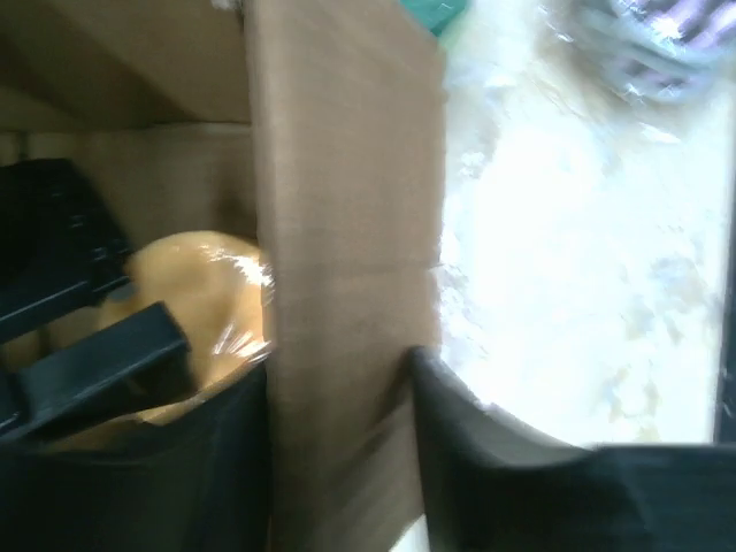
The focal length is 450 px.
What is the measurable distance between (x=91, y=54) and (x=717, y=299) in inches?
14.38

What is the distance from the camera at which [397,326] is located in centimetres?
13.8

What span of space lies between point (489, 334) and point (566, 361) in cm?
5.4

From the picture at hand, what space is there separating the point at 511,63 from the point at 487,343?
0.176 meters

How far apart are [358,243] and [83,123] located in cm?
20.9

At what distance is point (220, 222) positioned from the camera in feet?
0.860

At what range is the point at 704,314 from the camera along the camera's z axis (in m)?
0.288

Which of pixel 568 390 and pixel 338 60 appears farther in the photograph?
pixel 568 390

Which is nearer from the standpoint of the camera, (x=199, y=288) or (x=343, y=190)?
(x=343, y=190)

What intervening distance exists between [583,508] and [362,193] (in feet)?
0.318

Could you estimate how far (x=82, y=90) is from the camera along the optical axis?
0.201 m

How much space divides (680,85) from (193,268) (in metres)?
0.295

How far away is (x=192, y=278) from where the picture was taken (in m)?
0.221

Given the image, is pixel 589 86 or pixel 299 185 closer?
pixel 299 185

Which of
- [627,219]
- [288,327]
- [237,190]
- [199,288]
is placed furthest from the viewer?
[627,219]

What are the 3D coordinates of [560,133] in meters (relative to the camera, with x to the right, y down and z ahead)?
(0.116, -0.092, 0.280)

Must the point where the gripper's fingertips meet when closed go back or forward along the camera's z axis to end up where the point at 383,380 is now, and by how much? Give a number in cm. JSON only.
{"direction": "back", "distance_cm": 1.9}

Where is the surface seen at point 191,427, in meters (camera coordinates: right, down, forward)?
(-0.033, 0.026, 0.080)

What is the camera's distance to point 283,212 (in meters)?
0.095

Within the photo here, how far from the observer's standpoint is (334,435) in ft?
0.363

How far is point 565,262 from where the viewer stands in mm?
284

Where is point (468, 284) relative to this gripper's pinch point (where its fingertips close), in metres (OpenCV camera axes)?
(0.067, -0.021, 0.134)

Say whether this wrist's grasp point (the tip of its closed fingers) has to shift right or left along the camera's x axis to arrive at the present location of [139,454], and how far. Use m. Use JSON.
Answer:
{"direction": "left", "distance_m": 0.025}

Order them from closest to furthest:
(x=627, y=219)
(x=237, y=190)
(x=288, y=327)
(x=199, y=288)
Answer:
(x=288, y=327) < (x=199, y=288) < (x=237, y=190) < (x=627, y=219)

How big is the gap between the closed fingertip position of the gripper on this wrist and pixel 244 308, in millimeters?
93

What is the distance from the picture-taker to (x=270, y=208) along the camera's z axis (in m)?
0.094

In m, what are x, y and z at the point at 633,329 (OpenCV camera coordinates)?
(0.166, 0.032, 0.287)
